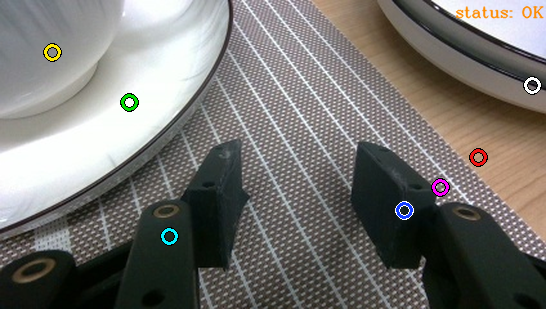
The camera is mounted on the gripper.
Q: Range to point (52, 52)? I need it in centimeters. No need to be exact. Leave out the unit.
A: 8
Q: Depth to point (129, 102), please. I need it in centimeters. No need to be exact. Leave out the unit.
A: 12
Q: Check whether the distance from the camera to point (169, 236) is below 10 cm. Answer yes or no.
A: yes
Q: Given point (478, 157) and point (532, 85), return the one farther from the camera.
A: point (478, 157)
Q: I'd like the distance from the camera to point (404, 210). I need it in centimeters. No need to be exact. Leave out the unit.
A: 6
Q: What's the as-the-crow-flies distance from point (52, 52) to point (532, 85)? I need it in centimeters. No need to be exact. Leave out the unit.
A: 16
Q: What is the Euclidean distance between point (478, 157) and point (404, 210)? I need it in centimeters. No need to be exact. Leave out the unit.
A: 8
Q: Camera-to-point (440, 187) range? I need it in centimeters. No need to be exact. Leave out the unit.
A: 11
